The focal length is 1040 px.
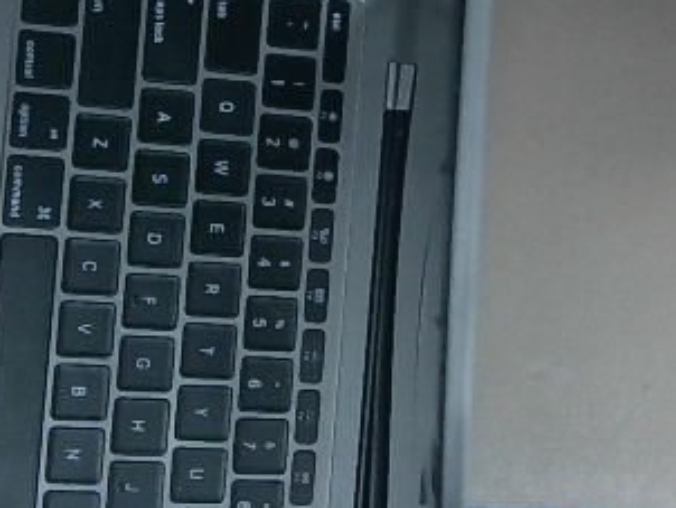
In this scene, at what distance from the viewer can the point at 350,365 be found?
0.35 metres

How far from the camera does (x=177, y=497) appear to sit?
0.34 meters

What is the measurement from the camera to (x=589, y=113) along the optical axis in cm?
36.2

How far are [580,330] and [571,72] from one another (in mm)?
90

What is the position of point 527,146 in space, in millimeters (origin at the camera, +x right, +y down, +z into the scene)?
(66, -37, 358)

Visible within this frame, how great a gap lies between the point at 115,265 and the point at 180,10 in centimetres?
8.3

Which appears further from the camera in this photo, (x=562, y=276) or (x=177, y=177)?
(x=562, y=276)

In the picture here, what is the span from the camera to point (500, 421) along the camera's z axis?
36.2cm

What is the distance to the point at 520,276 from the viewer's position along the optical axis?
36.1 cm

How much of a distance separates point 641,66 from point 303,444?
0.579 ft

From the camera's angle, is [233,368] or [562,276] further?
[562,276]

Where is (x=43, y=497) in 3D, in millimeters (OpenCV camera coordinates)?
(-91, 75, 331)

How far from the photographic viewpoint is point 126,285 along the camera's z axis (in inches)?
13.02

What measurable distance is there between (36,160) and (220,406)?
9.7 centimetres

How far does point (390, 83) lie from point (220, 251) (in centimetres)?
7.9

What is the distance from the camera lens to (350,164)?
1.122 feet

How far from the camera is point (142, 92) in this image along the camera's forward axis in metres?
0.33

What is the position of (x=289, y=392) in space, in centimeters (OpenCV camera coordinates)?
(-1.6, 4.5, 34.3)

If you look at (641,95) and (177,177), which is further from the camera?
(641,95)

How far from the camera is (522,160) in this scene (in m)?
0.36

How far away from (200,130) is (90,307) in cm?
6.5
